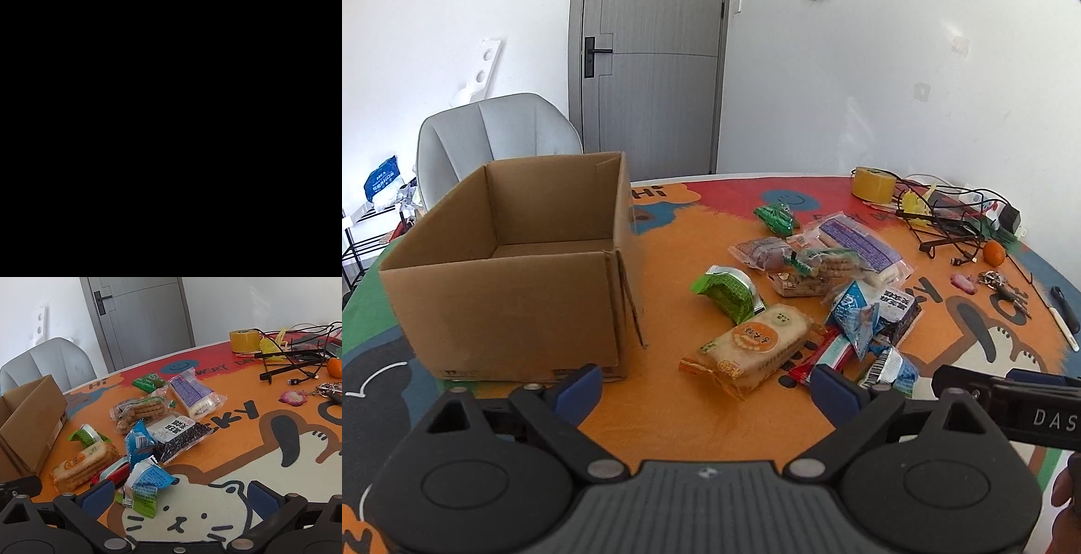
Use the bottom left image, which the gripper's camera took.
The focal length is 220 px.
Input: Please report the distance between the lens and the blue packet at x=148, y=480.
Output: Approx. 190 mm
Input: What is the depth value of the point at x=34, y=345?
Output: Approx. 1483 mm
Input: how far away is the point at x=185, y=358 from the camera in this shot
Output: Approx. 547 mm
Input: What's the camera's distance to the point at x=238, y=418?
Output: Approx. 284 mm
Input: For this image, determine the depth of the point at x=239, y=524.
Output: Approx. 157 mm
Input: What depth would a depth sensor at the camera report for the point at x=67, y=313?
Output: Approx. 1558 mm
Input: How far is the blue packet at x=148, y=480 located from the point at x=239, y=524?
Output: Approx. 89 mm
